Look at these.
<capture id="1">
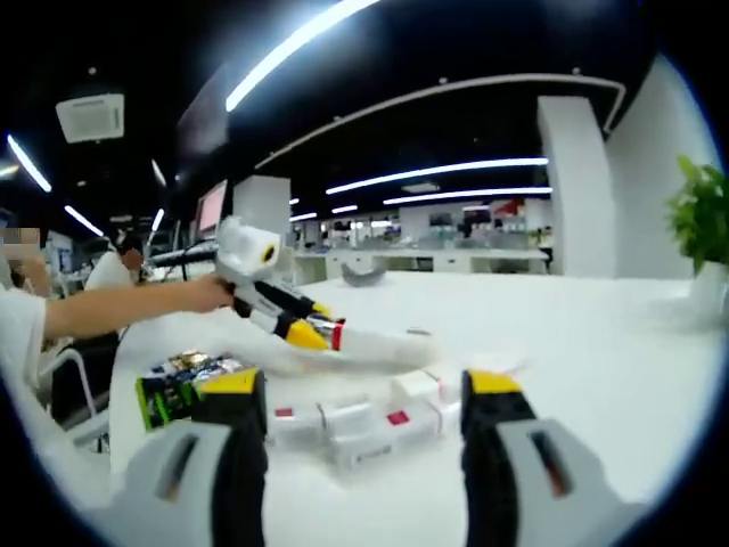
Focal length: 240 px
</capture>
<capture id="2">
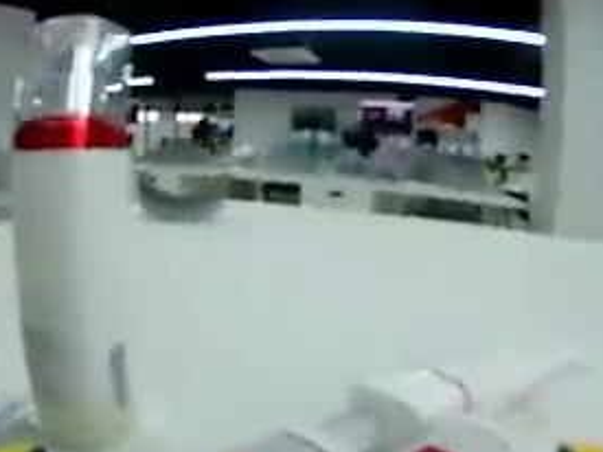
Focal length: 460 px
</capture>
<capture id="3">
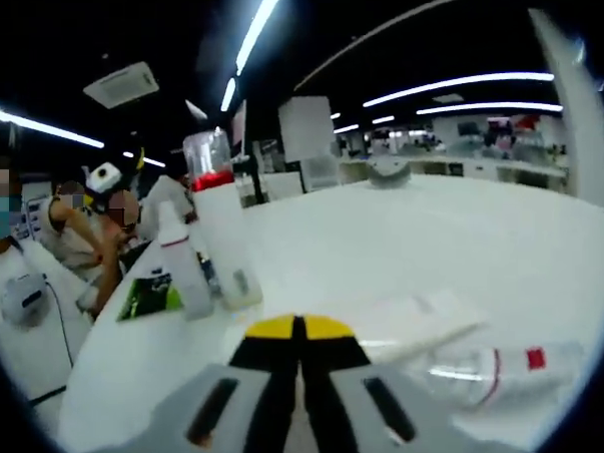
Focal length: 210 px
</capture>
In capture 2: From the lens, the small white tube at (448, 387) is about 7.0 in away.
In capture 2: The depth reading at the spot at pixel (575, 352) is 11.9 in.
